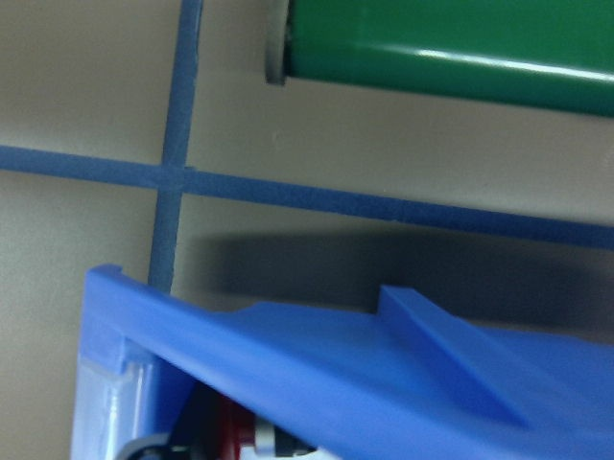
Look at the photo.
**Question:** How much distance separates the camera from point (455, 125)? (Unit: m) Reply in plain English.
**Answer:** Measured from the camera, point (455, 125) is 0.189m away.

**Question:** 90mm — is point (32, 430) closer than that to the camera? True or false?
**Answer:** False

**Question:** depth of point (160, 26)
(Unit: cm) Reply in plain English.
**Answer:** The camera is separated from point (160, 26) by 18.4cm.

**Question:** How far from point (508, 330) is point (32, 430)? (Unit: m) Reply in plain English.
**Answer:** distance from point (32, 430) to point (508, 330) is roughly 0.209m

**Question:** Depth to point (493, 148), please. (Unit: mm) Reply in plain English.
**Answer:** The camera is separated from point (493, 148) by 189mm.

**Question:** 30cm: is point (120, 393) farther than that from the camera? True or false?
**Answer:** False

